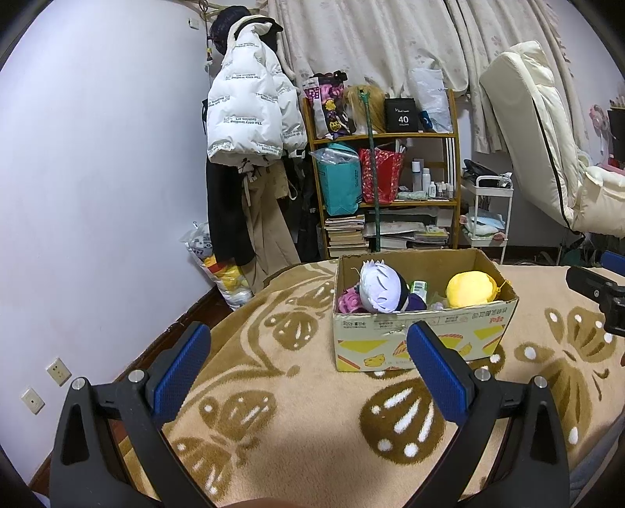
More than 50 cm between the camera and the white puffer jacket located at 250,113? Yep
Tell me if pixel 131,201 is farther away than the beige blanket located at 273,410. Yep
